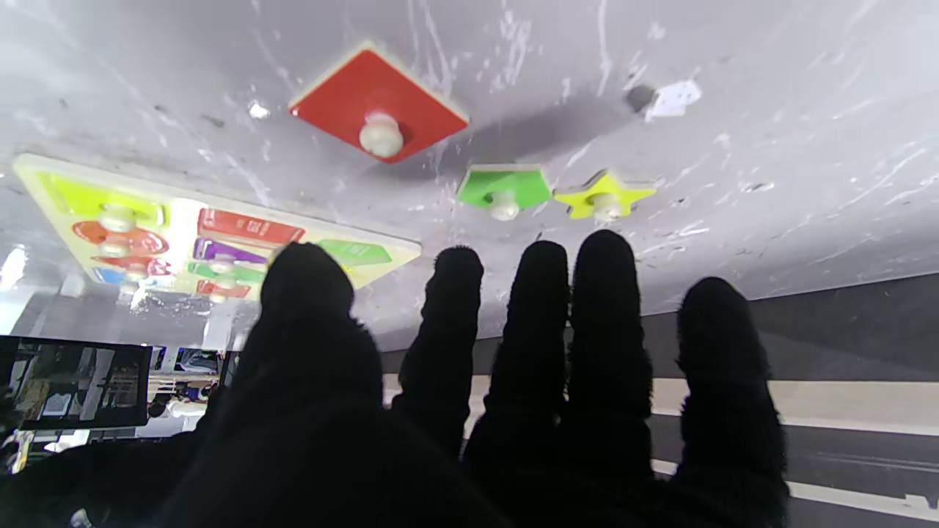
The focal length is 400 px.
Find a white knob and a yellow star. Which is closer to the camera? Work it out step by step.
White knob: pixel (379, 136), depth ≈ 12.7 cm
Yellow star: pixel (604, 199), depth ≈ 18.3 cm
Depths: 12.7 < 18.3
Answer: white knob
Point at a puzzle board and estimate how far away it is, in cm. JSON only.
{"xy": [194, 229], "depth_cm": 22.1}
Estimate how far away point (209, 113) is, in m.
0.13
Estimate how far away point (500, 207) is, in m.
0.18
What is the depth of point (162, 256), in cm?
26.1
